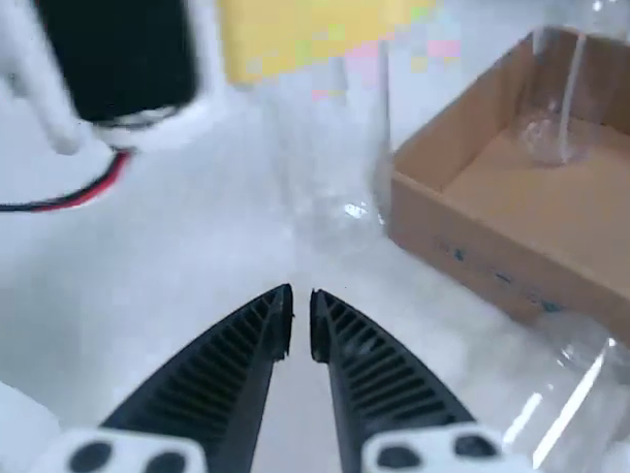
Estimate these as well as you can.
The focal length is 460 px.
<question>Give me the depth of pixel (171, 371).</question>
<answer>9.6 cm.</answer>
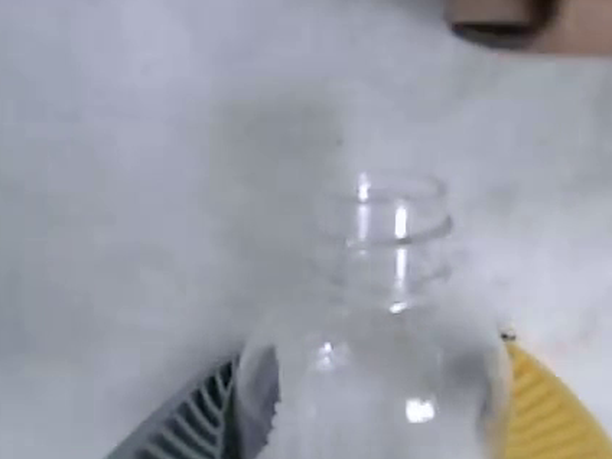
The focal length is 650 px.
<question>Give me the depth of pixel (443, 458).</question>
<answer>12.4 cm.</answer>
